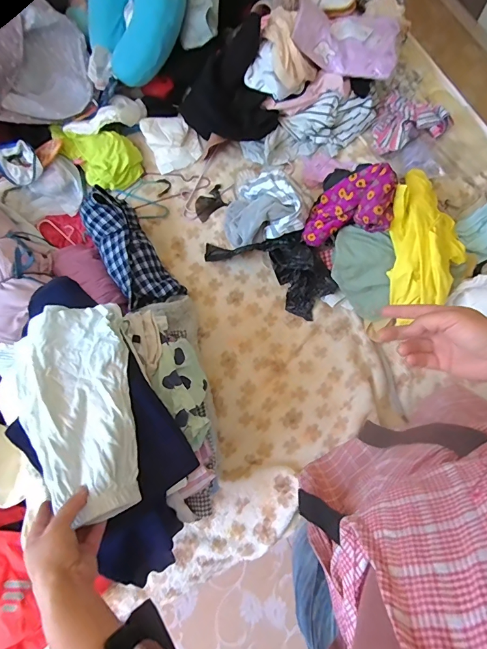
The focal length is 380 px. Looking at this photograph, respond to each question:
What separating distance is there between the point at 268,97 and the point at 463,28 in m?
1.36

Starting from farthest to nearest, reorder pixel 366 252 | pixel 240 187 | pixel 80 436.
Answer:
pixel 240 187 > pixel 366 252 > pixel 80 436

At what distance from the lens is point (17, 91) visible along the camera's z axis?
0.89m

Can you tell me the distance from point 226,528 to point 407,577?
58.2 cm

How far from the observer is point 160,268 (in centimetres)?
81.1

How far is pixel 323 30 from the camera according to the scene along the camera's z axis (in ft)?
2.72

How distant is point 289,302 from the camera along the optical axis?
826mm

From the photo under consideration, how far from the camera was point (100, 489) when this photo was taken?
0.48 metres

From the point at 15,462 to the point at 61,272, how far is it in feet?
1.25

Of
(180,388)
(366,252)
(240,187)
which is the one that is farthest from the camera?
(240,187)

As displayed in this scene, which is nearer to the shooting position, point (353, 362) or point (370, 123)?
point (353, 362)

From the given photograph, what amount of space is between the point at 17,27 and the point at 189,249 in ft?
2.09

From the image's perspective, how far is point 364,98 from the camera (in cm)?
87.2

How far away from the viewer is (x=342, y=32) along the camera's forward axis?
86.1 centimetres

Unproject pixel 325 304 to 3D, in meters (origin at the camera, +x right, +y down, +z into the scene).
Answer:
(0.179, -0.043, 0.818)

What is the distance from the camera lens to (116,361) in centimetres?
53.8

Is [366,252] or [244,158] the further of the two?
[244,158]

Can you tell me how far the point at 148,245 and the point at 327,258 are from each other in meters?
0.39

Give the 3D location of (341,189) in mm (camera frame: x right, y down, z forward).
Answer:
(202, -275, 769)

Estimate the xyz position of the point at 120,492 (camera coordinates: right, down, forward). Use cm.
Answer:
(-15.8, 21.7, 49.3)

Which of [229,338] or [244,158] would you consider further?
[244,158]

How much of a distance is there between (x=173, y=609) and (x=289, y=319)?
92.8 centimetres

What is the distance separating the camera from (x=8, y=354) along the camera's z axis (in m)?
0.60
